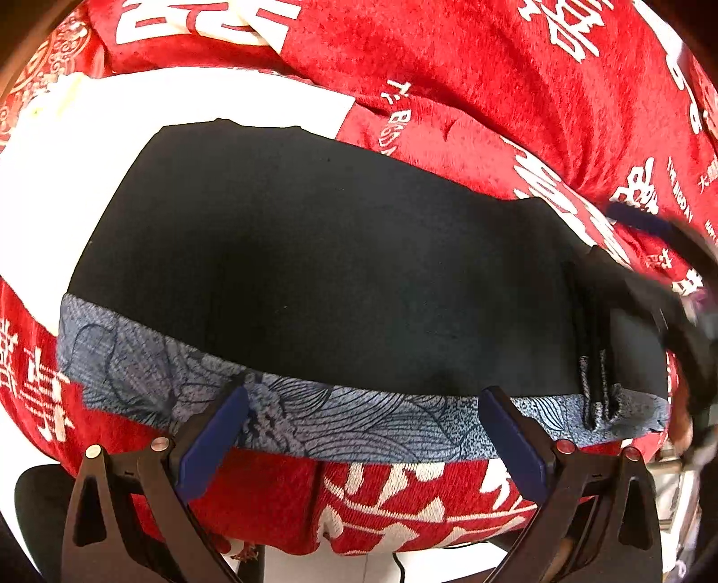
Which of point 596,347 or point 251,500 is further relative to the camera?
point 596,347

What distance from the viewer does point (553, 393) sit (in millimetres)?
138

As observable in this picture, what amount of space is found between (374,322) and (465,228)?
9.3 cm

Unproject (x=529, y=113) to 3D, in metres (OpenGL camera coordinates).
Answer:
(0.263, 0.302, -0.296)

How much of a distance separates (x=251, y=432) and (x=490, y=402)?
101mm

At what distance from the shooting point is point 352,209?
0.470 feet

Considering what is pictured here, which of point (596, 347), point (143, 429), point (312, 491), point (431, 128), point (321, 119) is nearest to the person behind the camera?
point (143, 429)

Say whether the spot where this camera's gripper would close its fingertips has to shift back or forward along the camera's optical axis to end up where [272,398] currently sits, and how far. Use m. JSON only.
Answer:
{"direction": "back", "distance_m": 0.024}

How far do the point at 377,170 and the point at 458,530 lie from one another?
249 millimetres

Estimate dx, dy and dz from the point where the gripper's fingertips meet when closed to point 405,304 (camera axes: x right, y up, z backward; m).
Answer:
(0.021, 0.036, -0.003)

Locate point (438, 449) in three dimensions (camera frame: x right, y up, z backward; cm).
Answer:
(3.7, -6.9, -11.8)

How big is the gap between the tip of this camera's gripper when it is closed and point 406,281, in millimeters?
53

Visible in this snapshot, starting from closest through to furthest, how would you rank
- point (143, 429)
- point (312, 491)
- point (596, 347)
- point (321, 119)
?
point (143, 429), point (312, 491), point (596, 347), point (321, 119)

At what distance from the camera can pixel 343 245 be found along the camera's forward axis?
134 millimetres

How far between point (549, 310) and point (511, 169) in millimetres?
247

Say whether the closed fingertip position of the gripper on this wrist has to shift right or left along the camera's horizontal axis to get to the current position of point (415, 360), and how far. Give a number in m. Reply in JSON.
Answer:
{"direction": "right", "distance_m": 0.025}

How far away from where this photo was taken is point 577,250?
0.198 m

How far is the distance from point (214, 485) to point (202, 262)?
0.381 feet

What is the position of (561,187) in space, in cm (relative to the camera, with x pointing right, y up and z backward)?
(36.3, 21.6, -37.2)

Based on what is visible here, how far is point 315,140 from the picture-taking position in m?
0.153

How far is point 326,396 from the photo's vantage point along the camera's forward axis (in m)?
0.112

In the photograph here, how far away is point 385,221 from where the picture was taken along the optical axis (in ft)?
0.481

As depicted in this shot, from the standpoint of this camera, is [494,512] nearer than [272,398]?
No

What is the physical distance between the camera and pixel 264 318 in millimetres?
113

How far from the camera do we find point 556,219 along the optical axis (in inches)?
8.03

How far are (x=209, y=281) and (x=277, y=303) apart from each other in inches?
1.28

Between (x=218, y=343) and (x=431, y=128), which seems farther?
(x=431, y=128)
